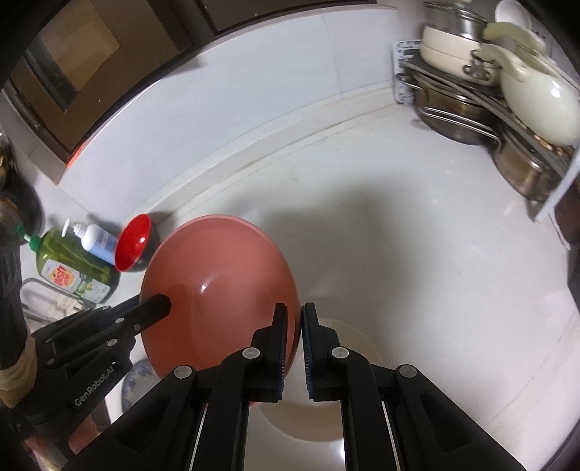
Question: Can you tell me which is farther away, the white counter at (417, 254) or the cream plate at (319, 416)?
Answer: The white counter

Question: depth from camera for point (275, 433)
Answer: About 0.182 metres

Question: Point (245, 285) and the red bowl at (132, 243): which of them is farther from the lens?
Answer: The red bowl at (132, 243)

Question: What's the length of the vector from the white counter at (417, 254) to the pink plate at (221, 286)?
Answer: About 0.211 metres

